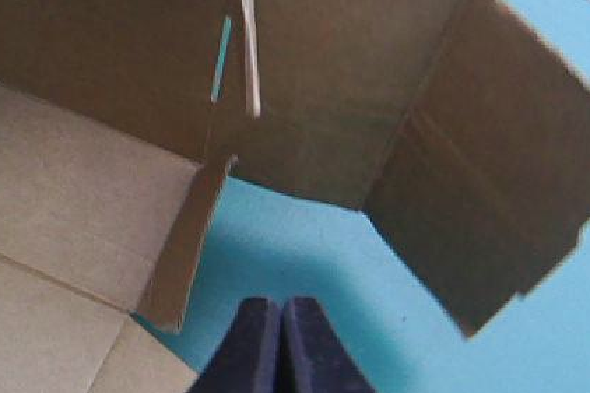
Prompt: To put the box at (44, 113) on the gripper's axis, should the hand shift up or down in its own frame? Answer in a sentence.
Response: You'd move down.

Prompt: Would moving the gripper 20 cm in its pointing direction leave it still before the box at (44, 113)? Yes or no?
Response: Yes

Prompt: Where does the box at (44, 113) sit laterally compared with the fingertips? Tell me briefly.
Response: Approximately 15.7 cm to the left.

